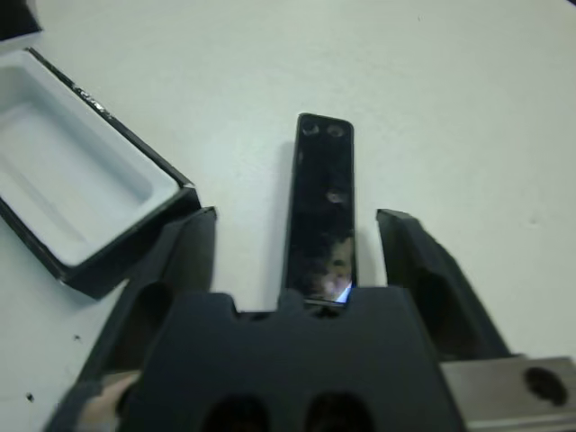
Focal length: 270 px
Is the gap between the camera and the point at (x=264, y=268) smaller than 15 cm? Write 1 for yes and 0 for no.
1
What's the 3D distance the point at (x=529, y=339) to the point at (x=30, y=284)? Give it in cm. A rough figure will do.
18 cm
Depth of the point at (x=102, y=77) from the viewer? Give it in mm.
127 mm
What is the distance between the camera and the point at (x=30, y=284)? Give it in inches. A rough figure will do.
3 in
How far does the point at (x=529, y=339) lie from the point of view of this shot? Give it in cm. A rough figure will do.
10 cm
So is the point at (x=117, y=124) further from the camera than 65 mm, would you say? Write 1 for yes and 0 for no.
1
